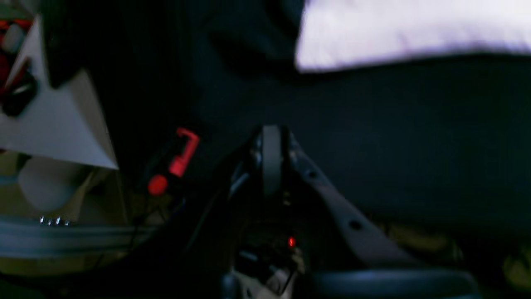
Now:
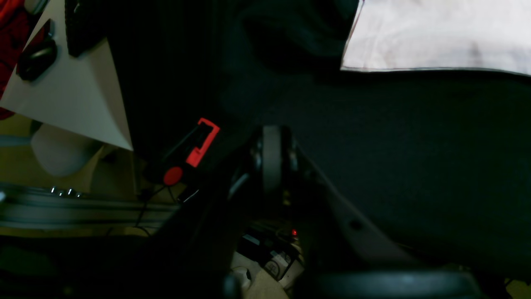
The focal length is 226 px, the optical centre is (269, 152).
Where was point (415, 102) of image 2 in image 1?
[362, 90]
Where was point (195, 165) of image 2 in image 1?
[179, 175]
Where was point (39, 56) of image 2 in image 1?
[20, 92]
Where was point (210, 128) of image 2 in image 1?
[189, 137]
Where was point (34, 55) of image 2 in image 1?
[15, 92]
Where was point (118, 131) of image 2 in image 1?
[102, 152]
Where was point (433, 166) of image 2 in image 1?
[384, 142]
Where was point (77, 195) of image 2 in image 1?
[66, 223]
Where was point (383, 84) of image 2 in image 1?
[335, 78]
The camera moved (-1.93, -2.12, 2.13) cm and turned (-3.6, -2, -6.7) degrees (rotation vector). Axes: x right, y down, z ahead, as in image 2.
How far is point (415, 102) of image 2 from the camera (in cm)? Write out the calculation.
Match in image 1: (362, 90)
Lens distortion: small
Corrected for the turn = (362, 90) rotated by (3.6, 2, 6.7) degrees = (381, 86)
Parallax in x = 381 - 415 = -34 px
Pixels from centre = 381 - 269 = 112 px
Depth = (focal length * move right - pixels from centre * move ahead) / parallax = (226 * (-1.93) - 112 * 2.13) / (-34) = (-436.18 - 238.56) / (-34) = -674.74 / (-34) = 19.8 cm
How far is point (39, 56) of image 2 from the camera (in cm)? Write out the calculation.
Match in image 1: (20, 92)
Lens distortion: too large to triangulate
Depth by eye: about 45.2 cm
